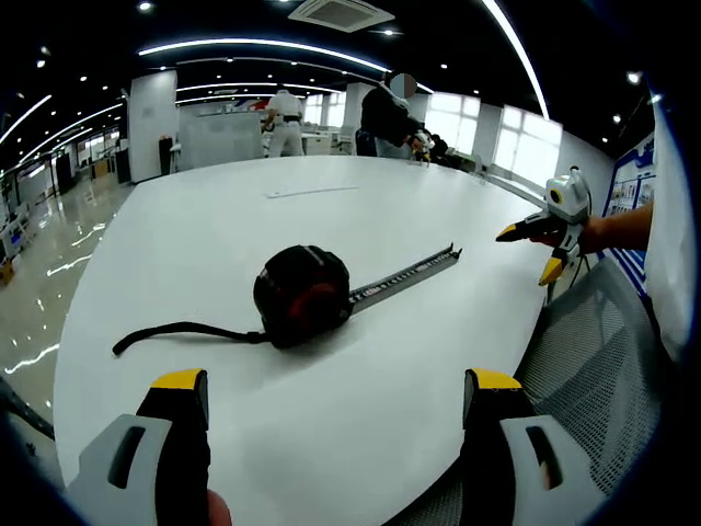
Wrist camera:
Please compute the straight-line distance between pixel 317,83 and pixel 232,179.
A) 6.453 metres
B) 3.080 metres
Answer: A)
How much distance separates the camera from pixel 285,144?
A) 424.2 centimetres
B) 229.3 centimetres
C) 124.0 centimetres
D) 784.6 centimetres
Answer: B)
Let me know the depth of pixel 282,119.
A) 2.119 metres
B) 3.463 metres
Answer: A)
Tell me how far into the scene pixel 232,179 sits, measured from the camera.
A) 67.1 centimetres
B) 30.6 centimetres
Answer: A)
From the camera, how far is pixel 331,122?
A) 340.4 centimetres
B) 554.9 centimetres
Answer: B)
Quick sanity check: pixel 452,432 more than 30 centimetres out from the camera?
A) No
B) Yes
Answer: A)
